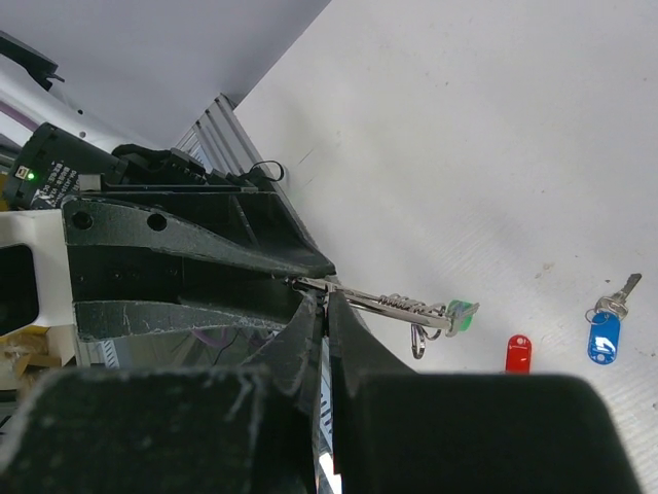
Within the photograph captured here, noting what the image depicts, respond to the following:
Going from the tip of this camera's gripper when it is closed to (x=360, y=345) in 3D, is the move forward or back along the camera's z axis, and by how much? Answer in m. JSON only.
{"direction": "back", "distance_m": 0.058}

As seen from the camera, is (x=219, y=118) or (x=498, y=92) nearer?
(x=498, y=92)

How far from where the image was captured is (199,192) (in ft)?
0.678

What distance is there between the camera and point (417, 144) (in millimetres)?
523

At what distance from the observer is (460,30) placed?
0.527 meters

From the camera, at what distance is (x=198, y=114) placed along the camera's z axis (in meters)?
0.783

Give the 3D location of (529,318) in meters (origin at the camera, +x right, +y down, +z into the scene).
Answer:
(0.206, 0.071, 0.411)

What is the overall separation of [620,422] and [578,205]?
208mm

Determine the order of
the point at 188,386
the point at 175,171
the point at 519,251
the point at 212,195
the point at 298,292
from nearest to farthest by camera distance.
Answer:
1. the point at 188,386
2. the point at 298,292
3. the point at 212,195
4. the point at 175,171
5. the point at 519,251

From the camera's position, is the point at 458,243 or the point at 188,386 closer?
the point at 188,386

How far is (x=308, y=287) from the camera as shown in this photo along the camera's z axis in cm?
17.0

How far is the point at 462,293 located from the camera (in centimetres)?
45.2

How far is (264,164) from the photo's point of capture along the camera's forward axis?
662 millimetres

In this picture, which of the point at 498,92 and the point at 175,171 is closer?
the point at 175,171

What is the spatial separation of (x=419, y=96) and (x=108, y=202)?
46.0 cm

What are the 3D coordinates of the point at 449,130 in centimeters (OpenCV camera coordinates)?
(15.1, -15.1, 50.4)

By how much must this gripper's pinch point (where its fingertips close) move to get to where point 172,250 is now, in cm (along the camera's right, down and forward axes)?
(-6.9, -1.7, 2.8)

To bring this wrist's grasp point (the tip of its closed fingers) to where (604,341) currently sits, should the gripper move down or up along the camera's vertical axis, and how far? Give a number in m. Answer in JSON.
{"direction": "down", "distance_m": 0.068}

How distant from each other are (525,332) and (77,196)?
0.407m

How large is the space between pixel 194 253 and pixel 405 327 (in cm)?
34.9

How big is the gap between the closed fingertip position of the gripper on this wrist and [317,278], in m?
0.021

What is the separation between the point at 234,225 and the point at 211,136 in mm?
608

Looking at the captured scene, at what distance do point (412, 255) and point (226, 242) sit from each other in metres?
0.352

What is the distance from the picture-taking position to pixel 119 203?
0.180 meters

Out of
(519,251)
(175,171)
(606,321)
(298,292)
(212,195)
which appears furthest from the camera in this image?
(519,251)

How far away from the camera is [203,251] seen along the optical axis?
0.573 feet

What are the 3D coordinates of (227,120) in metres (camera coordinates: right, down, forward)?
(-0.190, -0.238, 0.737)
